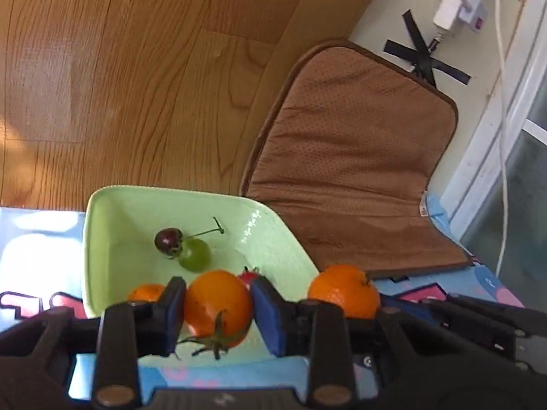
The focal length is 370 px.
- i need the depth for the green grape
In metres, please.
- I'd say 0.306 m.
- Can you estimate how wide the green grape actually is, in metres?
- 0.027 m or so.
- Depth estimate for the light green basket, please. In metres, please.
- It's about 0.310 m away.
